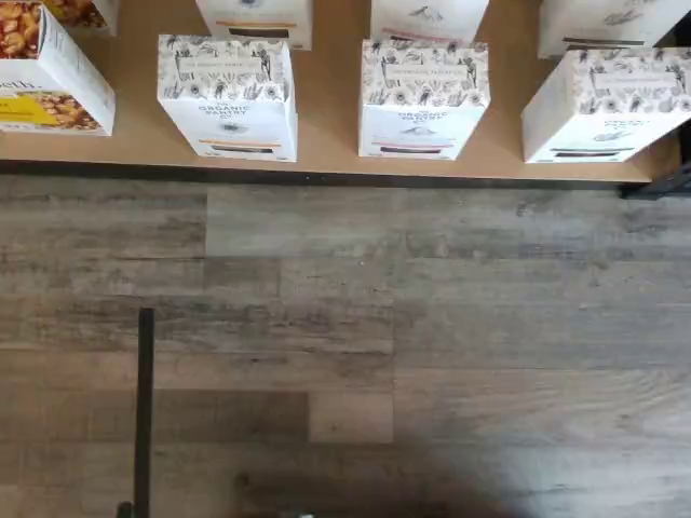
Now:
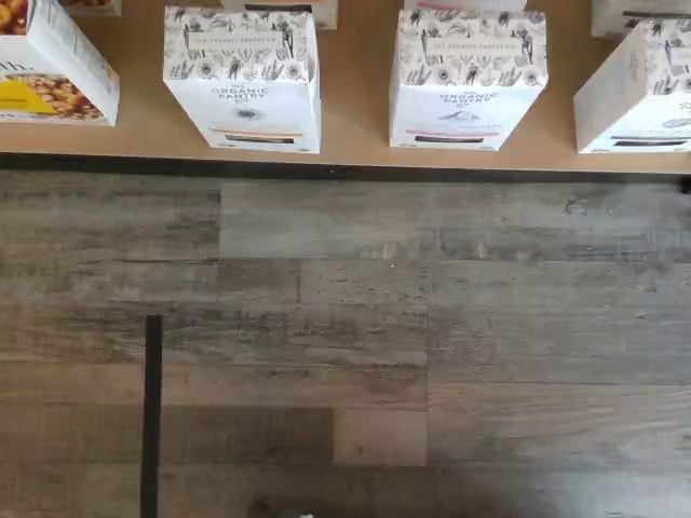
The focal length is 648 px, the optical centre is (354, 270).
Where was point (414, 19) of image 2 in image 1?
[375, 48]
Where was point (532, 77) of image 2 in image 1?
[476, 98]
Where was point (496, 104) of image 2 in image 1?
[447, 121]
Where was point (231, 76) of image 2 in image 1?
[217, 95]
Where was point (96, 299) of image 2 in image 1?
[93, 293]
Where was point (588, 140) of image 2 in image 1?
[533, 152]
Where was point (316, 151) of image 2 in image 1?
[293, 160]
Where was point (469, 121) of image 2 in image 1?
[426, 135]
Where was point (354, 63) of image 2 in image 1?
[327, 81]
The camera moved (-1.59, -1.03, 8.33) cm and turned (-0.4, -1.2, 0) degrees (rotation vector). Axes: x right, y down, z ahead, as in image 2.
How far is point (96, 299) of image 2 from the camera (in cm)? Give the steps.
In image 1: (93, 293)
Lens distortion: small
Corrected for the turn = (93, 293) rotated by (0.4, 1.2, 0) degrees = (109, 288)
Parallax in x = 109 − 96 = 13 px
Pixels from centre = 109 − 354 = -245 px
Depth = (focal length × move right − pixels from centre × move ahead) ÷ parallax = (648 × (-1.59) − (-245) × 8.33) ÷ 13 = (-1030.32 − (-2040.85)) ÷ 13 = 1010.53 ÷ 13 = 77.7 cm
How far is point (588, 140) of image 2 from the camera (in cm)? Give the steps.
In image 1: (533, 152)
Lens distortion: small
Corrected for the turn = (533, 152) rotated by (0.4, 1.2, 0) degrees = (548, 147)
Parallax in x = 548 − 588 = -40 px
Pixels from centre = 548 − 354 = 194 px
Depth = (focal length × move right − pixels from centre × move ahead) ÷ parallax = (648 × (-1.59) − 194 × 8.33) ÷ (-40) = (-1030.32 − 1616.02) ÷ (-40) = -2646.34 ÷ (-40) = 66.2 cm
